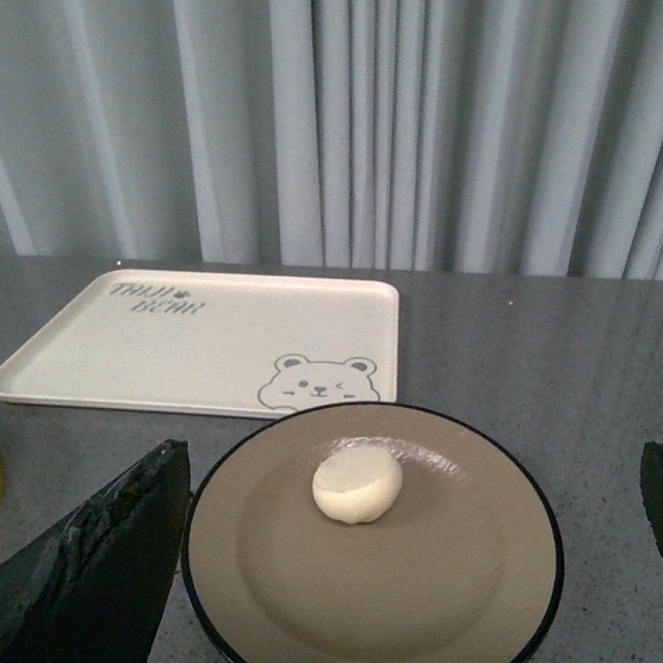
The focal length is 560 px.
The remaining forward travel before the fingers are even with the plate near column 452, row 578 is 0.14 m.
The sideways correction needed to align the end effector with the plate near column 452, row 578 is 0.05 m to the right.
